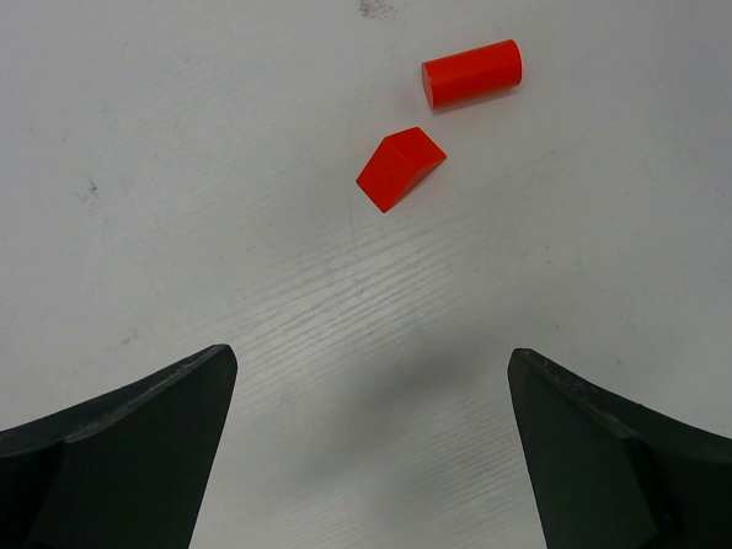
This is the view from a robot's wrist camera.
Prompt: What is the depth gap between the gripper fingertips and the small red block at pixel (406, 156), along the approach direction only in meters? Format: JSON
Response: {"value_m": 0.133}

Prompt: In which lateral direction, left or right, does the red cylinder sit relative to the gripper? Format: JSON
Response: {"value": "right"}

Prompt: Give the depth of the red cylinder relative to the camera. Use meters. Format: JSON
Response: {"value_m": 0.251}

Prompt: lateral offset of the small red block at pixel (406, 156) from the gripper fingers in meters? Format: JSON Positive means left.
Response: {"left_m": -0.014}

